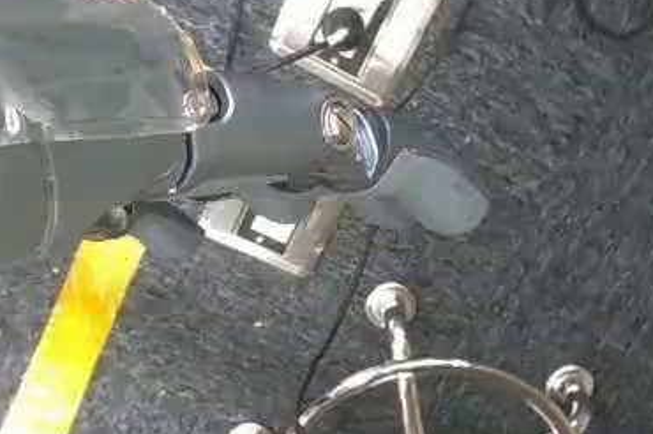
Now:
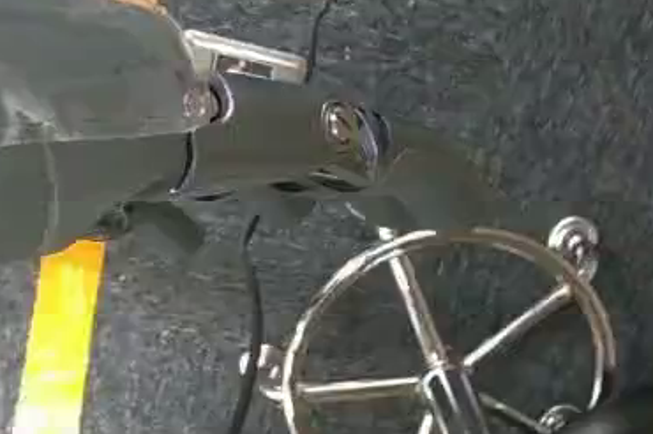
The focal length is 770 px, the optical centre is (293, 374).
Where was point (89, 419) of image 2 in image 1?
out of view
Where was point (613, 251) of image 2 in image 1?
[605, 404]
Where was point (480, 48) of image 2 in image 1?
[522, 194]
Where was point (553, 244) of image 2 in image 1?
[551, 387]
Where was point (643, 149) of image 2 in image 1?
[652, 317]
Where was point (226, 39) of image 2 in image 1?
hidden
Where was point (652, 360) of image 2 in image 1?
out of view
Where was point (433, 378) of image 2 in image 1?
out of view
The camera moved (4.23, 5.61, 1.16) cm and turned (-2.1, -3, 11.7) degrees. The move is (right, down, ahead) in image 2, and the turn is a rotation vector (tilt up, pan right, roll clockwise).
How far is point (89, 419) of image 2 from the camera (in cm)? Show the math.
In image 1: out of view, so can't triangulate
Estimated depth ≈ 84.6 cm
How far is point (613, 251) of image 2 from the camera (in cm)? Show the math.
In image 1: (605, 404)
Lens distortion: small
Corrected for the turn = (605, 404) rotated by (2.1, 3, -11.7) degrees = (650, 307)
Parallax in y = 307 - 251 = 56 px
Pixels from centre = 307 - 374 = -67 px
Depth = (focal length · move down - pixels from centre · move ahead) / parallax = (770 · 5.61 - (-67) · 1.16) / 56 = (4319.7 - (-77.72)) / 56 = 4397.42 / 56 = 78.5 cm
